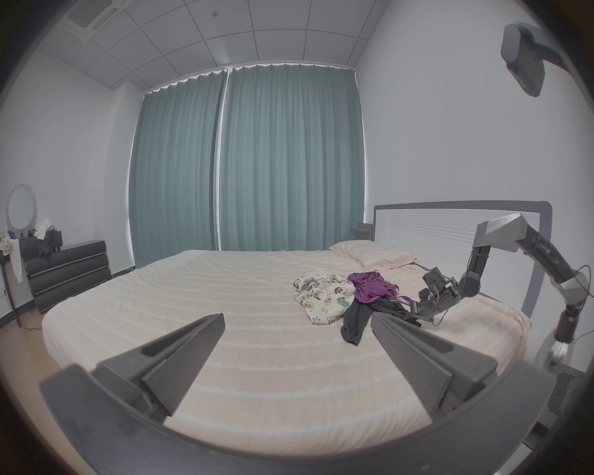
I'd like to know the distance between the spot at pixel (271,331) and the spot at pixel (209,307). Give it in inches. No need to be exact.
about 11 in
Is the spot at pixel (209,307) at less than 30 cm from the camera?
nope
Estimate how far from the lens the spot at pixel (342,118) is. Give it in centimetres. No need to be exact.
about 170 cm
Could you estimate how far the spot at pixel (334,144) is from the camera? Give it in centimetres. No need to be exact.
about 176 cm
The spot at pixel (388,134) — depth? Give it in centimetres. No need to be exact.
about 123 cm
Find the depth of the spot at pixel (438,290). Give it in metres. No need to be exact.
about 0.34 m
